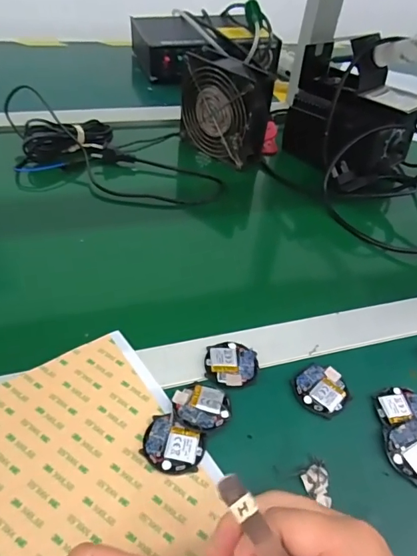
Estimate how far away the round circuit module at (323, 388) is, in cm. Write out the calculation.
Endpoints: (306, 367), (337, 413)
Actual size ≈ 4.5 cm
Apparent size = √((337 - 306)² + (413 - 367)²) = 55 px
Focal length ≈ 440 px
Distance = focal length × actual size / apparent size = 440 × 4.5 / 55 = 36.0 cm
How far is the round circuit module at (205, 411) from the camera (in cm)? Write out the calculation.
Endpoints: (172, 407), (231, 407)
Actual size ≈ 4.4 cm
Apparent size = 231 - 172 = 59 px
Distance = focal length × actual size / apparent size = 440 × 4.4 / 59 = 32.8 cm
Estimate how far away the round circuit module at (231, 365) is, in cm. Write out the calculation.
Endpoints: (204, 365), (258, 365)
Actual size ≈ 4.5 cm
Apparent size = 258 - 204 = 54 px
Distance = focal length × actual size / apparent size = 440 × 4.5 / 54 = 36.7 cm
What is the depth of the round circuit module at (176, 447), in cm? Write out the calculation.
Endpoints: (140, 450), (204, 450)
Actual size ≈ 4.5 cm
Apparent size = 204 - 140 = 64 px
Distance = focal length × actual size / apparent size = 440 × 4.5 / 64 = 30.9 cm
